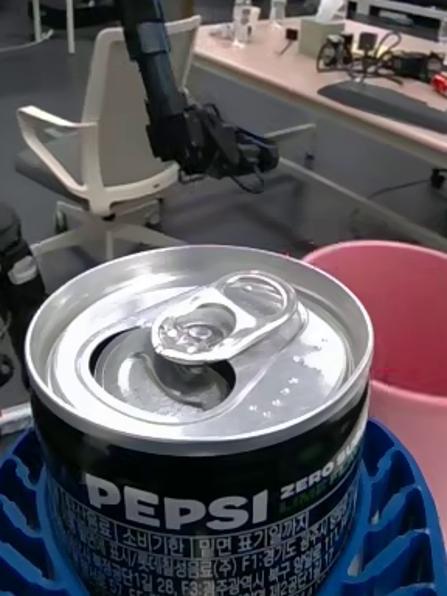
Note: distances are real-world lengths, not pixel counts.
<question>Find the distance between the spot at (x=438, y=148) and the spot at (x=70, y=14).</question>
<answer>The distance is about 4.2 m.</answer>
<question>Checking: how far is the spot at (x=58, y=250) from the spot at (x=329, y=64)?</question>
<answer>Close to 1.2 m.</answer>
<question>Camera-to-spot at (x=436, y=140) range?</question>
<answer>About 1.5 m.</answer>
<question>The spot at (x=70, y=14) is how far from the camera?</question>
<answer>It's 4.7 m away.</answer>
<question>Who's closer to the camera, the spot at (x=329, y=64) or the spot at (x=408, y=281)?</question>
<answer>It looks like the spot at (x=408, y=281) is nearer.</answer>
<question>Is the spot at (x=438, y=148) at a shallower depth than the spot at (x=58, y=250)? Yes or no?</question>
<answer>yes</answer>
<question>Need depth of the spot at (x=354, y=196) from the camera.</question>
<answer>That's 2.7 m.</answer>
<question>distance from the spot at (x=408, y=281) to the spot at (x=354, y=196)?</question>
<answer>Somewhere around 2.3 m.</answer>
